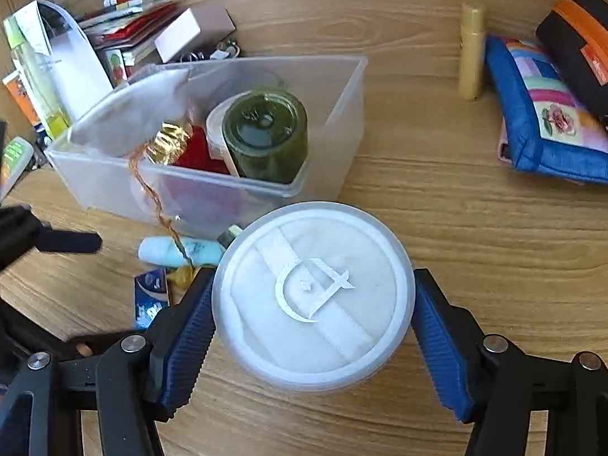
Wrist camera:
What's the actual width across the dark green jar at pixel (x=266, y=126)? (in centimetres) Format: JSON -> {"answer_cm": 4.2}
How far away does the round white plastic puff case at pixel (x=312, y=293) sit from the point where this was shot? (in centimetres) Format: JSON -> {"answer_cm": 10.4}
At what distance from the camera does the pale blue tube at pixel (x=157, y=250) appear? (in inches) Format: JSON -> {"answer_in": 9.2}
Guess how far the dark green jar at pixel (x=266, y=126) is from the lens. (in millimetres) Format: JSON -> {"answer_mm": 170}
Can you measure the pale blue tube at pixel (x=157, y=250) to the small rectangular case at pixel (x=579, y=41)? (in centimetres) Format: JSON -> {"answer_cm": 35.7}
